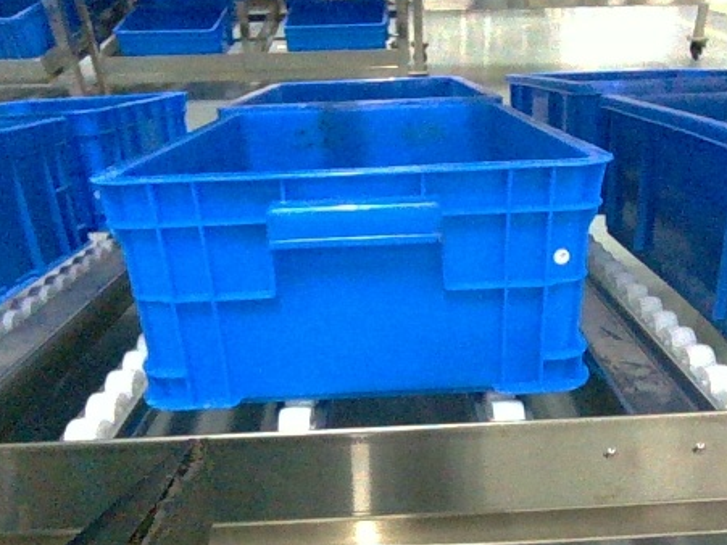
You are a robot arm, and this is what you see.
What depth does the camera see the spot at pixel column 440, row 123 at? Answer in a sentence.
Measured from the camera, the spot at pixel column 440, row 123 is 0.82 m away.
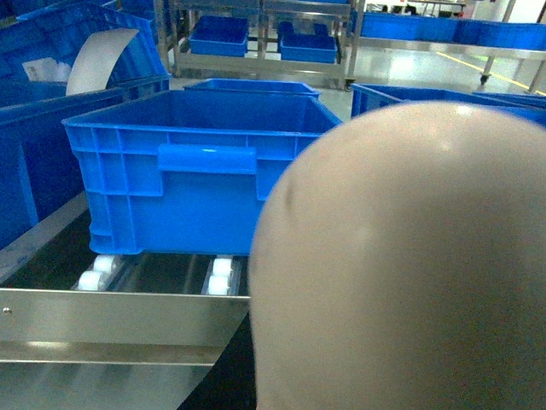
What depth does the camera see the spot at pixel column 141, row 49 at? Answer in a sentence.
Measured from the camera, the spot at pixel column 141, row 49 is 0.90 m away.
